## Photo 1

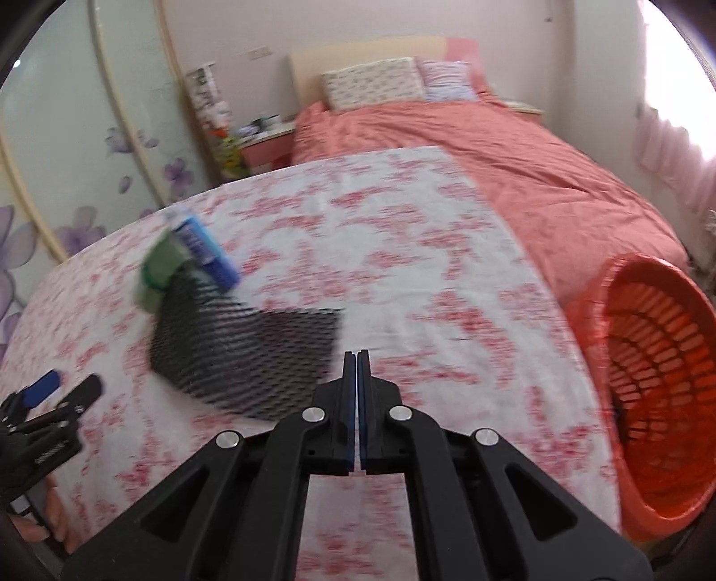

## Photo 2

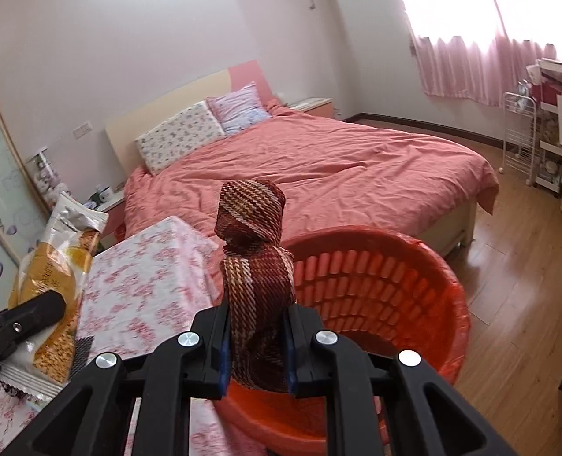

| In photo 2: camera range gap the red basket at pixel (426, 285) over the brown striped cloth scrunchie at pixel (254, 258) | 17.2cm |
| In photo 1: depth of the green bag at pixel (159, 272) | 18.3cm |
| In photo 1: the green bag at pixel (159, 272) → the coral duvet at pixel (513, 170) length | 102.8cm |
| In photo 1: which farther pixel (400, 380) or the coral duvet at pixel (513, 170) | the coral duvet at pixel (513, 170) |
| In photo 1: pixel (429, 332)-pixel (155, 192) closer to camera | pixel (429, 332) |
